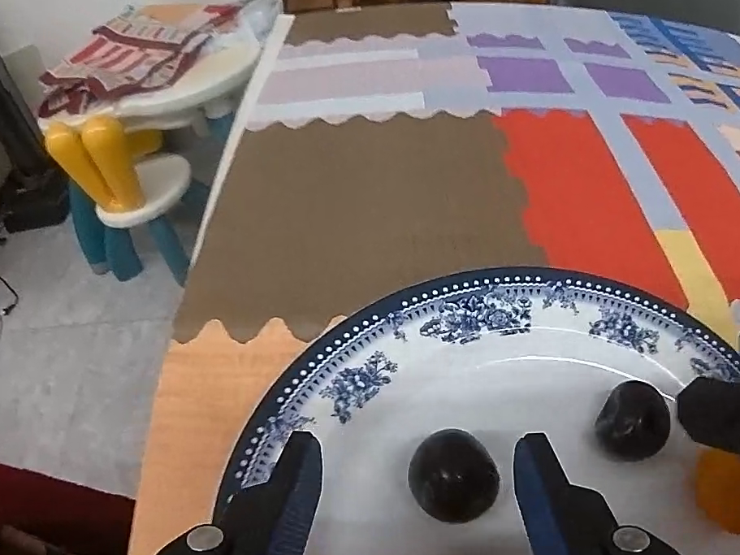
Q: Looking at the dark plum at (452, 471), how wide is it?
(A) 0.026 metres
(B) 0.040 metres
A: A
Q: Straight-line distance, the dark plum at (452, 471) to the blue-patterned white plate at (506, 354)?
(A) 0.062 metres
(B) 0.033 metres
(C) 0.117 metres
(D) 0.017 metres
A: A
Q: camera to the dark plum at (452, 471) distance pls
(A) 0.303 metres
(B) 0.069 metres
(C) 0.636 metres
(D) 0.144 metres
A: D
